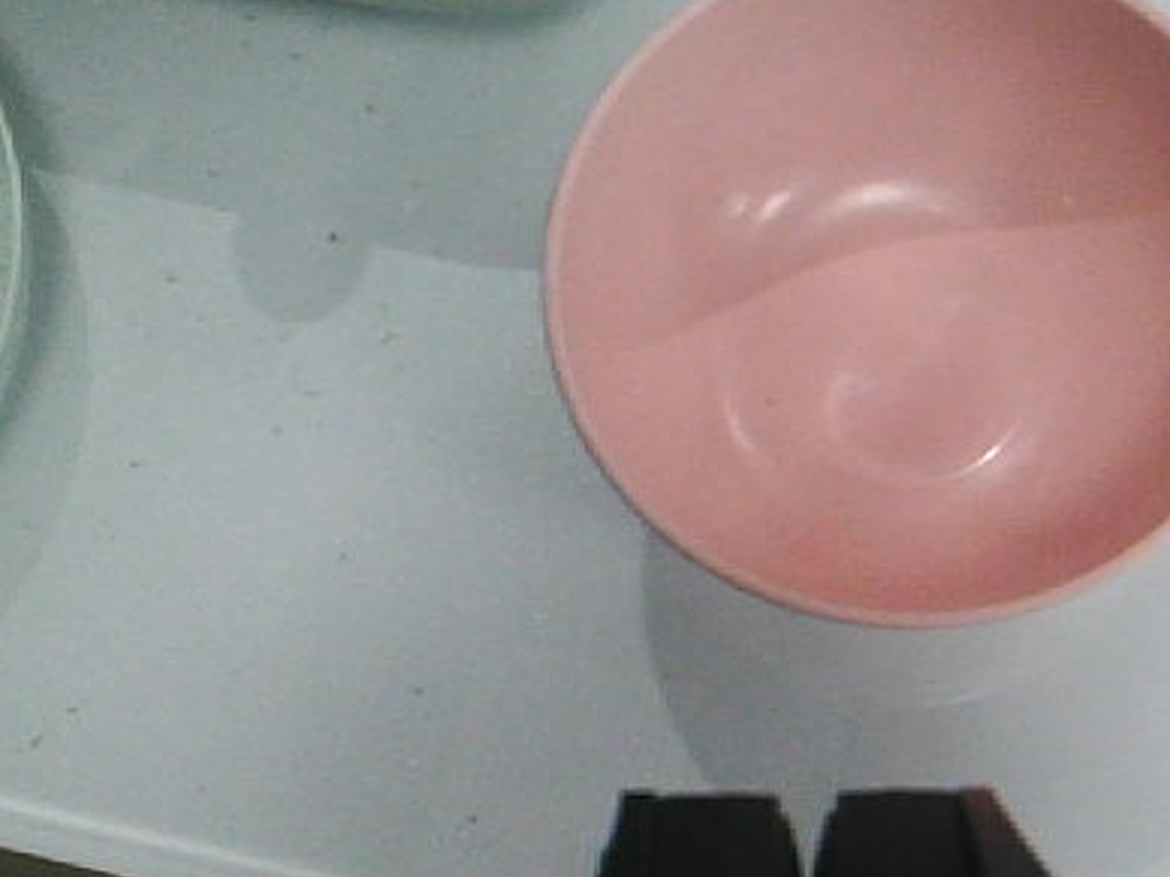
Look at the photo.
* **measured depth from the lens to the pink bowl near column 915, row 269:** 32 centimeters
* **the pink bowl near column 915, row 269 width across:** 13 centimeters
